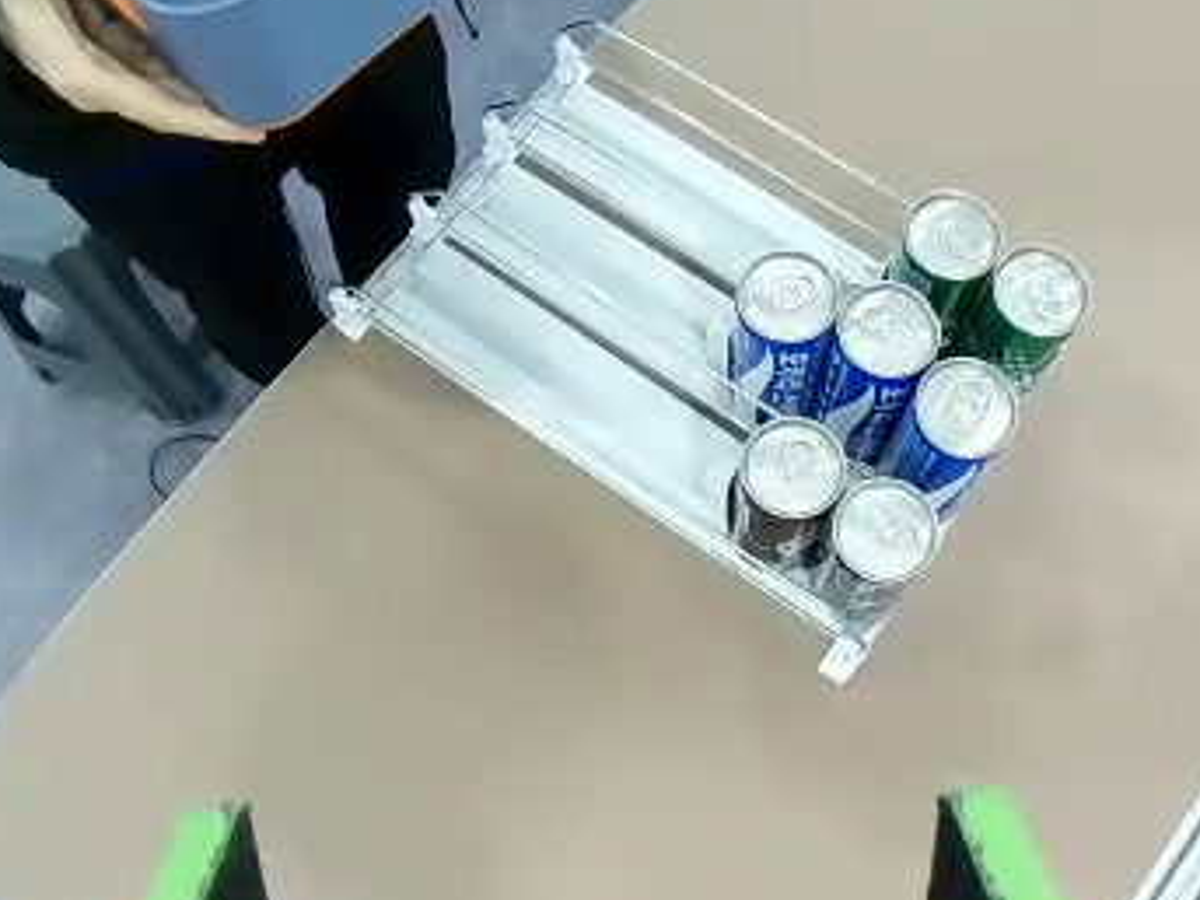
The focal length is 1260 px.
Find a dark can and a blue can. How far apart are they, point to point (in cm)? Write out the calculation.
Dark can: pixel (792, 464), depth ~ 60.3 cm
Blue can: pixel (956, 428), depth ~ 58.7 cm
Offset across the image ~ 8.0 cm
Depth offset = 60.3 - 58.7 = 1.6 cm
Straight-line distance = sqrt(offset across the image**2 + depth offset**2) = sqrt(8.0**2 + 1.6**2) = 8.2 cm
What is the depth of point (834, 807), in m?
0.666
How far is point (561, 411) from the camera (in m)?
0.745
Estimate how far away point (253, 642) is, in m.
0.713
